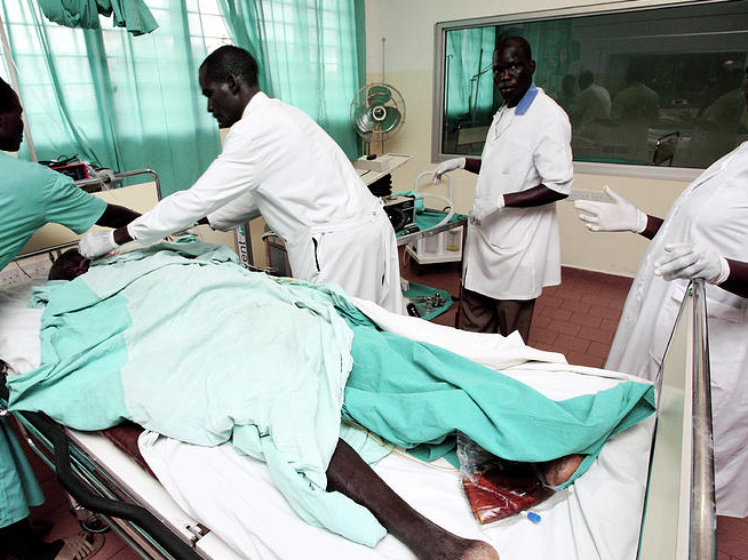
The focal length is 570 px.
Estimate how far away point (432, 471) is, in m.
0.99
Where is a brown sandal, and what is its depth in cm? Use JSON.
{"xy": [66, 557], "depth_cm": 136.5}
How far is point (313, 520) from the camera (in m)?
0.87
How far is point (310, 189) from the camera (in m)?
1.59
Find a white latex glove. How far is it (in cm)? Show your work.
Position in the image: (611, 215)
Endpoints: (573, 206), (647, 220)
Span in pixels = sqrt((647 - 573)^2 + (220 - 206)^2) = 75 px
Real span ≈ 17.5 cm
Depth = focal length * real span / span in pixels = 570 * 17.5 / 75 = 133.0 cm
